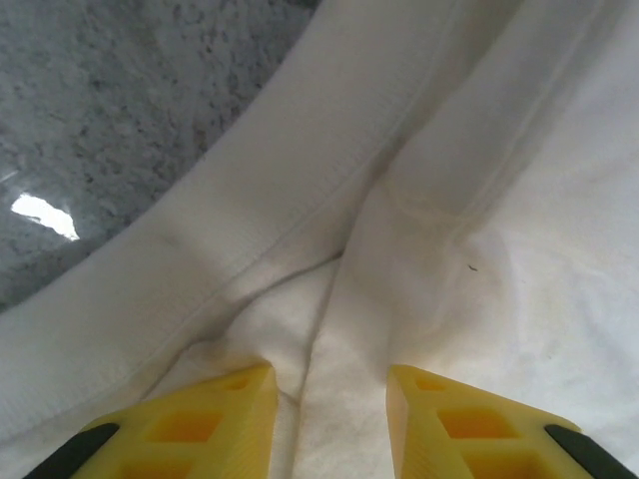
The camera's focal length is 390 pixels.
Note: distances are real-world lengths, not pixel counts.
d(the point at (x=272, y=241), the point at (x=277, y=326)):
19 mm.
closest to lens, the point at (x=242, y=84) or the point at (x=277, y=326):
The point at (x=242, y=84).
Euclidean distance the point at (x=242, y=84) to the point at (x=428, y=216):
46 mm.
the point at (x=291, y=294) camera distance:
83 mm.
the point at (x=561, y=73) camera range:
77 mm.
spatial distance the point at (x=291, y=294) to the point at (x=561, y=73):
70 mm.
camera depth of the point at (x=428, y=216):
83 mm.
